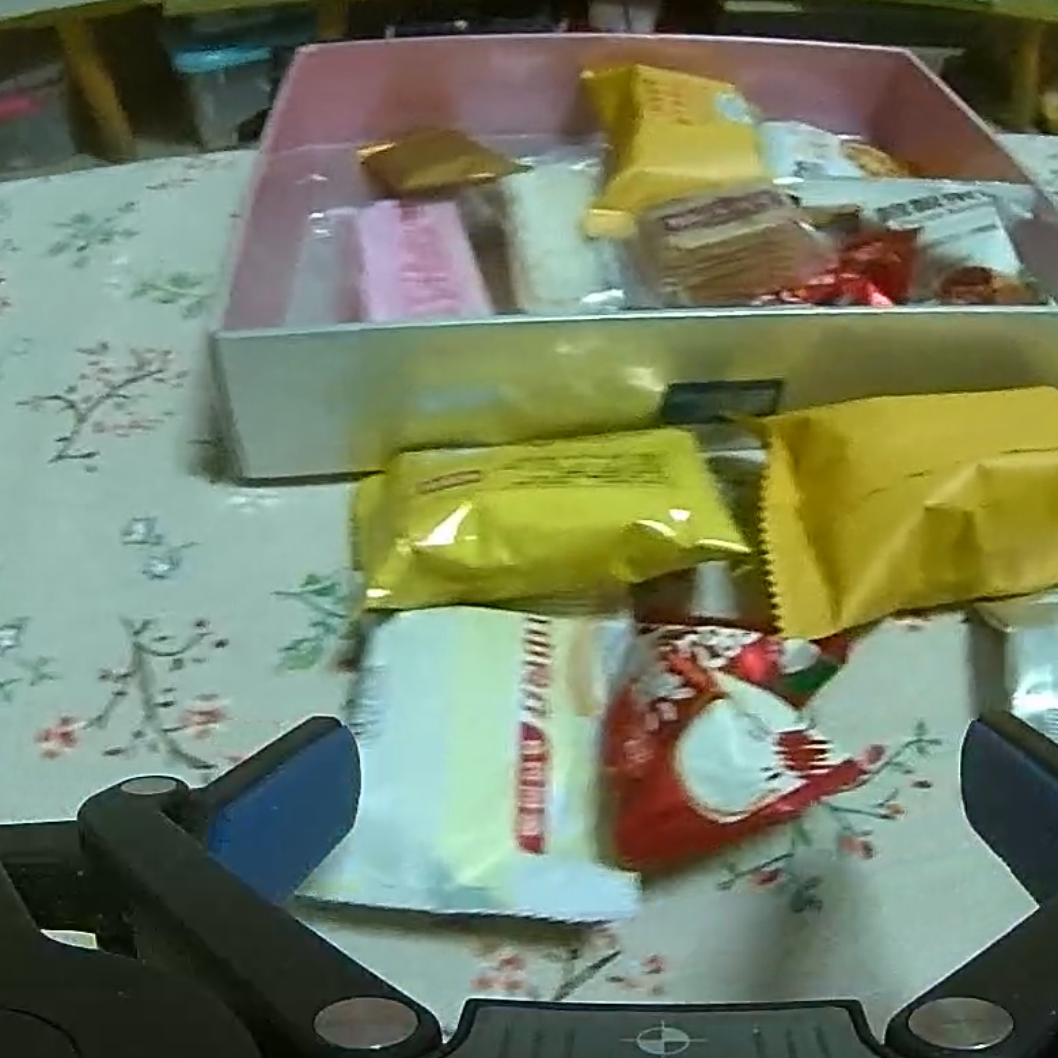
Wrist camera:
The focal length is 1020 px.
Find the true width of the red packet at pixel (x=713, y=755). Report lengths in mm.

39

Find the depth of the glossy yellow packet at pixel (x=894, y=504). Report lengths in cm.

21.3

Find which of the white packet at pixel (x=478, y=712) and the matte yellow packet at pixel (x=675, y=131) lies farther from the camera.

matte yellow packet

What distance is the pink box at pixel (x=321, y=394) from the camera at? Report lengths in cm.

23.2

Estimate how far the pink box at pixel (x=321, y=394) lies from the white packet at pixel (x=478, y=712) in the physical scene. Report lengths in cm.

8.9

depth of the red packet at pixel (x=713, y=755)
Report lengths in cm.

17.1

